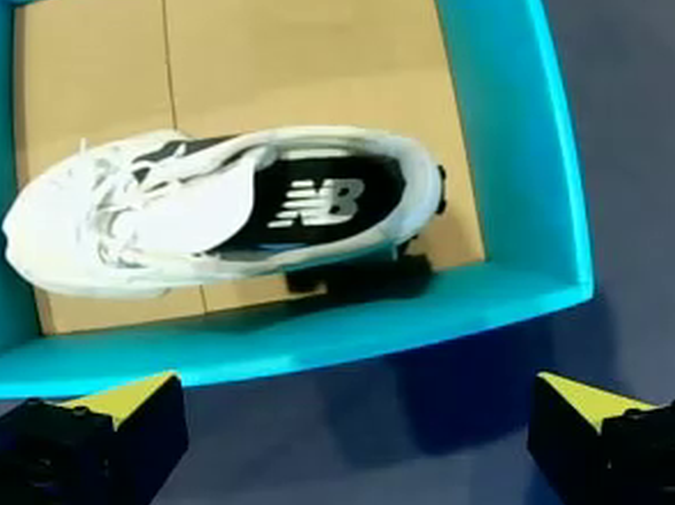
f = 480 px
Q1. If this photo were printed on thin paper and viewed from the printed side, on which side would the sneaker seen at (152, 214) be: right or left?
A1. left

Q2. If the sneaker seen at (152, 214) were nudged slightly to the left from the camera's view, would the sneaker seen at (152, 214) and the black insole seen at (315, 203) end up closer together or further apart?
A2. further apart

